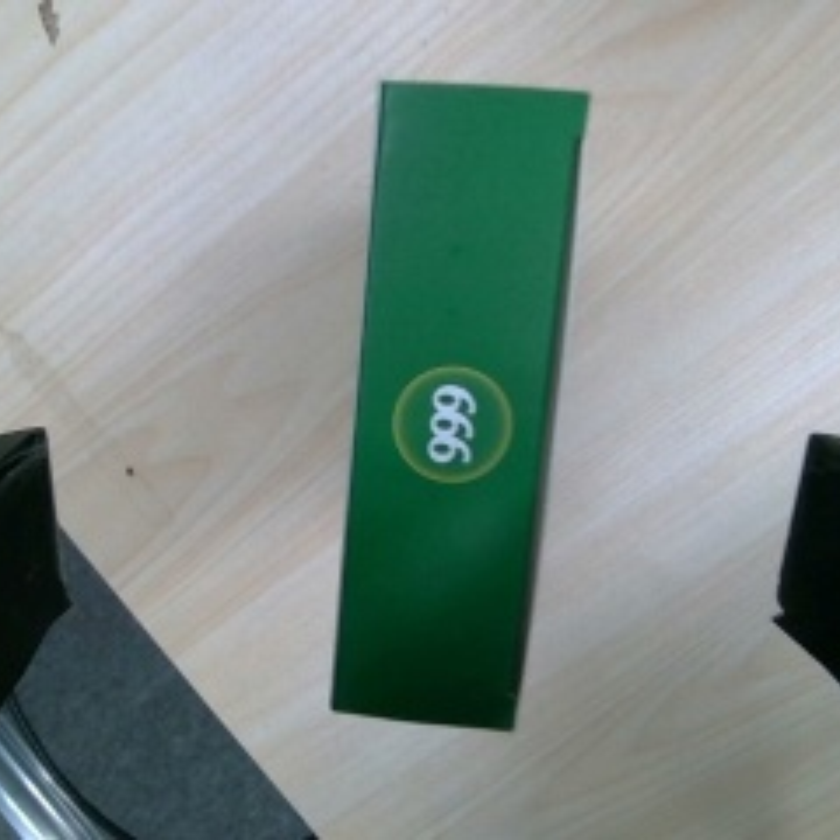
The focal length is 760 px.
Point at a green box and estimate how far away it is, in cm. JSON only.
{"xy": [481, 145], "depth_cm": 10.2}
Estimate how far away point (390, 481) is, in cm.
11.1
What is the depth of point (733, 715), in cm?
25.3
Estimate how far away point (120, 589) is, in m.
0.27
